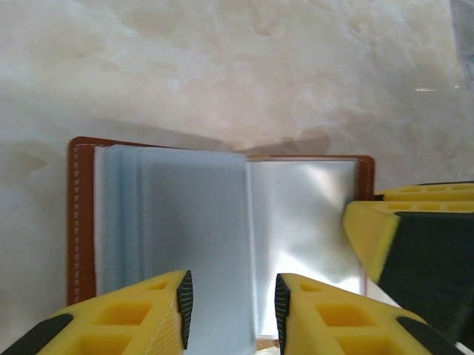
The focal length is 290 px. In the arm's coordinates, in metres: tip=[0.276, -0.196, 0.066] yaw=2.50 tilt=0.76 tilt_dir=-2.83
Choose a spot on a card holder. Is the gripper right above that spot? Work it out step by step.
Card holder: at (80, 222)
Going straight down, the gripper lands at: (193, 269)
Offset right in the picture ≈ -0.045 m
Offset up in the picture ≈ 0.020 m
Picture right, in the arm's axes = (cos(yaw), sin(yaw)) = (cos(2.50), sin(2.50)) = (-0.801, 0.598)
Picture up, in the arm's axes = (-sin(yaw), cos(yaw)) = (-0.598, -0.801)
Move = offset right × picture right + offset up × picture up = -0.045 × (-0.801, 0.598) + 0.020 × (-0.598, -0.801) = (0.024, -0.043) m
New position = tip + move = (0.276, -0.196) + (0.024, -0.043) = (0.300, -0.239) m
Distance to move = √(0.024² + (-0.043)²) = 0.049 m
Lined up (within 0.02 m)? 0.049 ≥ 0.02, so no
